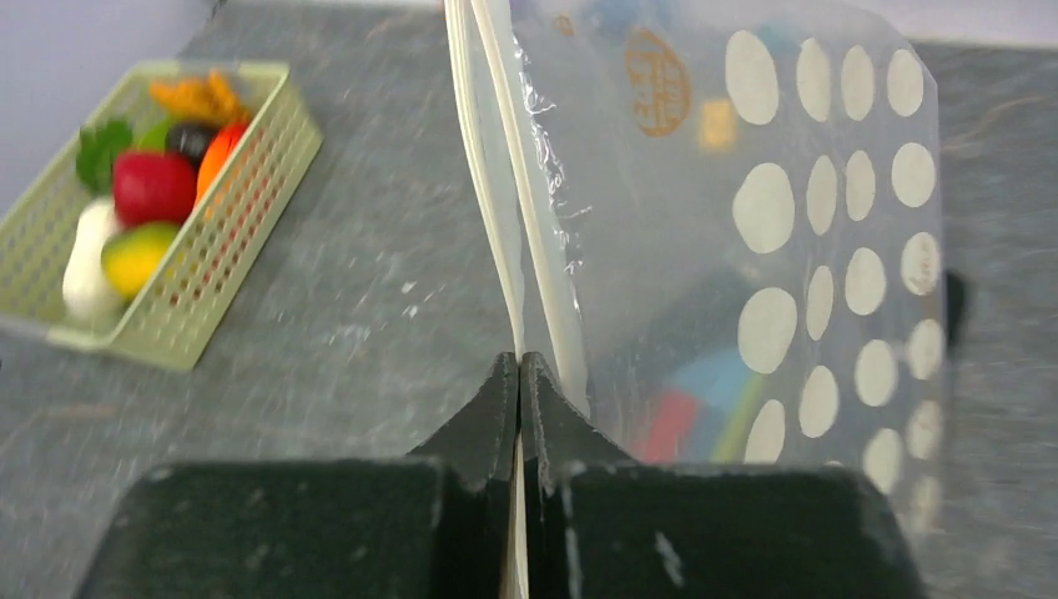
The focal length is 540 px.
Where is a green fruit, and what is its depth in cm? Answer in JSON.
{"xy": [134, 250], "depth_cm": 44.0}
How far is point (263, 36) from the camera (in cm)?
68.5
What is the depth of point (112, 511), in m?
0.411
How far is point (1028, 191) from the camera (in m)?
0.380
